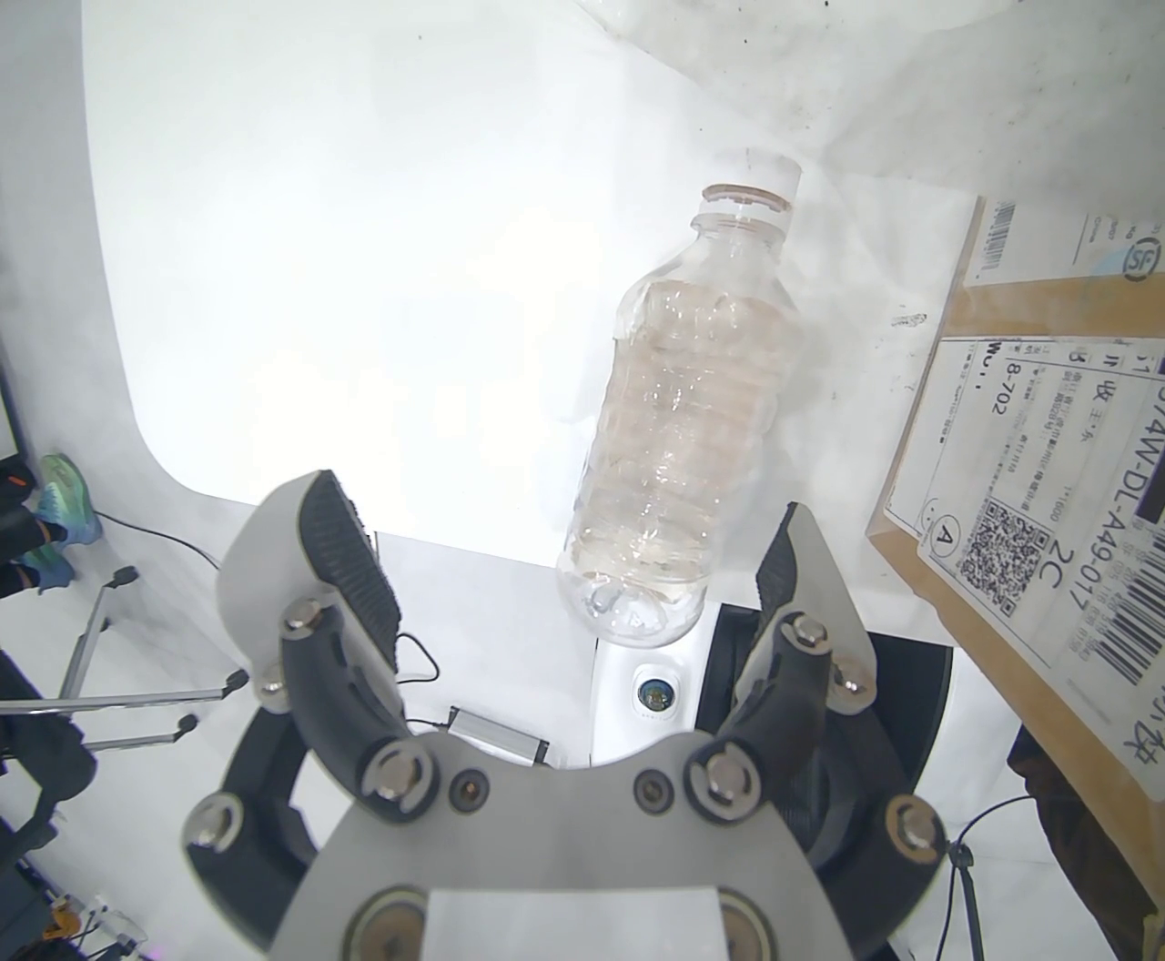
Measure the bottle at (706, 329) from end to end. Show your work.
Physical size ~ 19.8 cm
Edge pixels: (600, 636), (768, 155)
Size in the image = sqrt((768 - 600)**2 + (636 - 155)**2) = 509 px
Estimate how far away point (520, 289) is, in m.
0.199
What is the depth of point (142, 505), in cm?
116.3
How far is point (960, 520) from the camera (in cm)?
14.0
